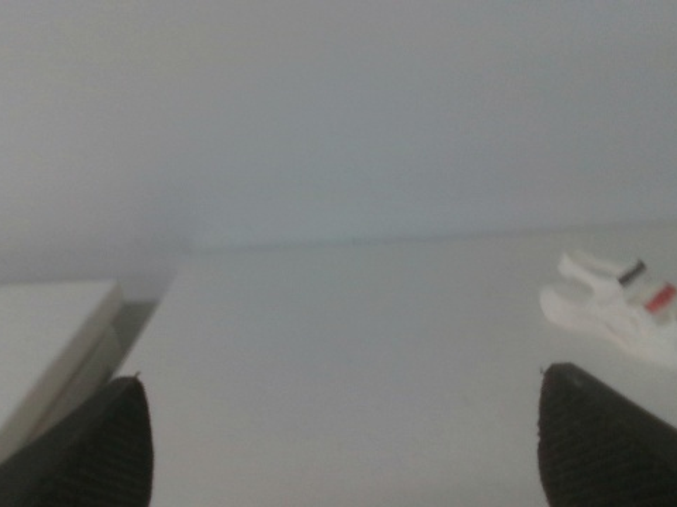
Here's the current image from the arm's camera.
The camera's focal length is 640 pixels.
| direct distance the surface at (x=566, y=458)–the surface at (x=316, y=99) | 0.521 m |
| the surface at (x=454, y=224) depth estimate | 0.648 m |
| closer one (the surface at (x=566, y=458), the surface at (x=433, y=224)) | The surface at (x=566, y=458) |
